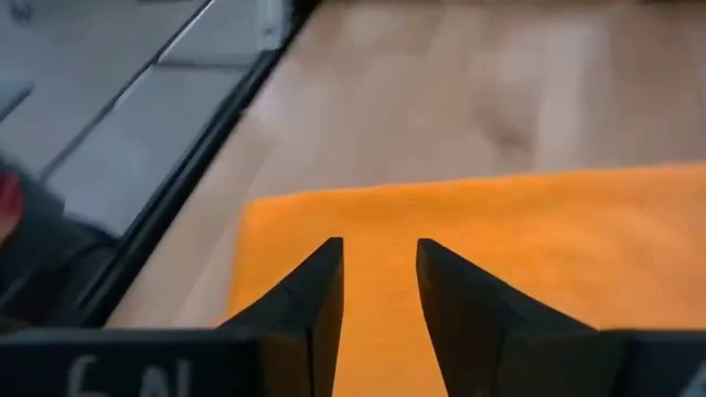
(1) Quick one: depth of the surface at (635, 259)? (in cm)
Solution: Approximately 18.0 centimeters
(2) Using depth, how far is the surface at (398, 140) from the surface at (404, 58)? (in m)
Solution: Approximately 0.097 meters
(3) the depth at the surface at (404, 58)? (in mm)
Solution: Approximately 312 millimeters
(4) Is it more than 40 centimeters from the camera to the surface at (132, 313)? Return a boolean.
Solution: False
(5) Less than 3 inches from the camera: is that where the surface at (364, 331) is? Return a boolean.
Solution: False
